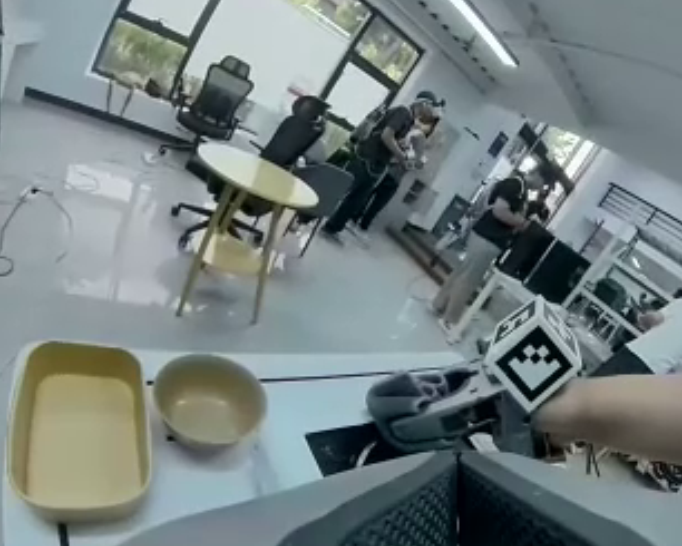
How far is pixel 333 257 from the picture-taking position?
3324mm

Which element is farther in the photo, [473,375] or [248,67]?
[248,67]

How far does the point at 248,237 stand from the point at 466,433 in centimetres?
268.7

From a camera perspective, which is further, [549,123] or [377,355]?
[549,123]

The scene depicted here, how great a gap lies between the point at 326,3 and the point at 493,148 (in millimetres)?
3295

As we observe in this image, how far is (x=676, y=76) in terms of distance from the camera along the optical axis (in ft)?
5.008

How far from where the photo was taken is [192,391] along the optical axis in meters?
0.396

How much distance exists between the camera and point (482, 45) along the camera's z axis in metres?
3.865

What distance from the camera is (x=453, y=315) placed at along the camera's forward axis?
306.7 cm

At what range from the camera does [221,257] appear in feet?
5.969

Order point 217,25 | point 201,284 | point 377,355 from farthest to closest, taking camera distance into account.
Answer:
point 217,25 > point 201,284 > point 377,355

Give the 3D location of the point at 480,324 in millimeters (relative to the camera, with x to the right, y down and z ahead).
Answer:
(1570, 596, 3597)

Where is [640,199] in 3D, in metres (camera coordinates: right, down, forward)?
(4.500, -1.252, 3.775)

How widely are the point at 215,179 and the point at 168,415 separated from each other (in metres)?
2.058

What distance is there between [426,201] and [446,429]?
5051 mm

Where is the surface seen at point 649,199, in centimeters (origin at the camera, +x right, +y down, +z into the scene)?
(465.5, -126.3, 371.5)

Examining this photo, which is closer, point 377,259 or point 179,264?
point 179,264

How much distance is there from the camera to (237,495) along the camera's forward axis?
1.047 feet

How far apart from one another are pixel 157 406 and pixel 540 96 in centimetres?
542.6

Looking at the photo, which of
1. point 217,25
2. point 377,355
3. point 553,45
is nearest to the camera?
point 377,355

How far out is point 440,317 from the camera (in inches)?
127.01

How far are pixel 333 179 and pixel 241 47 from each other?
9.004 feet

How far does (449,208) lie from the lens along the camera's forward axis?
203.67 inches
